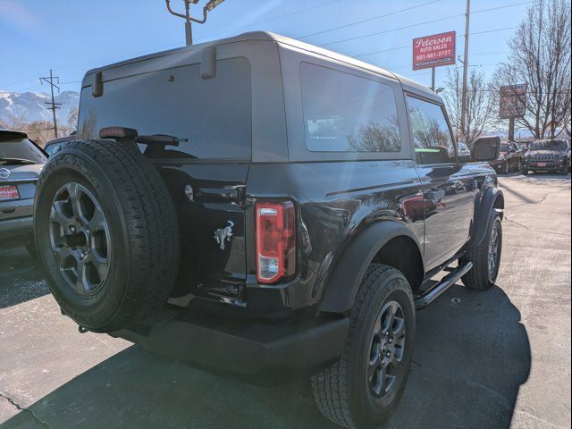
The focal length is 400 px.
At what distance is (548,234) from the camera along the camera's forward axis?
268 inches

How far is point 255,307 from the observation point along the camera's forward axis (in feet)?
5.92

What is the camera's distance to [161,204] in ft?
6.16

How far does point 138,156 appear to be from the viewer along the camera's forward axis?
1965 millimetres

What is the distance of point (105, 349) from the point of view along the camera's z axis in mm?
3238

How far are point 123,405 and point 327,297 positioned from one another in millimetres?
1578

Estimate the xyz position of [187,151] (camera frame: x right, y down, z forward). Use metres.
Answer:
(-0.52, -0.33, 2.10)

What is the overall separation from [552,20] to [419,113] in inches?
983

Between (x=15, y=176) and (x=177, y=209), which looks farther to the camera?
(x=15, y=176)

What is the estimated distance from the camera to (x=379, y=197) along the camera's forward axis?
2.23 m

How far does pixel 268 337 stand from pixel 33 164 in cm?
454

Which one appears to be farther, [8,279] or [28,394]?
[8,279]

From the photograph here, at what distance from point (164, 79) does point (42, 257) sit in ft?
4.00

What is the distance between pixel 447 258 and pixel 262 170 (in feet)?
7.96

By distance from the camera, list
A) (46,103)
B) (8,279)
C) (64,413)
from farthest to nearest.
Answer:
(46,103), (8,279), (64,413)

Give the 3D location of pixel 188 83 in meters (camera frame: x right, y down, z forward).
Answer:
(-0.53, -0.71, 2.17)

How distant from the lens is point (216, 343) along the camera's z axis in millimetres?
1803

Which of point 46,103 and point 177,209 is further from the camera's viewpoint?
point 46,103

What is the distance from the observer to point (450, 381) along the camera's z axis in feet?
8.83

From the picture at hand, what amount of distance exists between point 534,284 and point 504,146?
2643 centimetres

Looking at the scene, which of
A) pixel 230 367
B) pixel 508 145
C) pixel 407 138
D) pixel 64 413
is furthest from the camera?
pixel 508 145

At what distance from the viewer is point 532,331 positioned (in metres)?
3.37

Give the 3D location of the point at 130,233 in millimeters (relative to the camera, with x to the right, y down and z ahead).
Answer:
(-687, 85, 1769)
